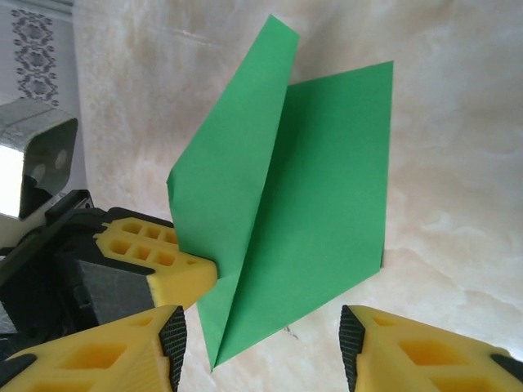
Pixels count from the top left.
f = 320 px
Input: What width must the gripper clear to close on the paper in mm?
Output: 110 mm.
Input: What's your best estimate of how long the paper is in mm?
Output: 183 mm.
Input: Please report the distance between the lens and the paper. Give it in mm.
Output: 201 mm.
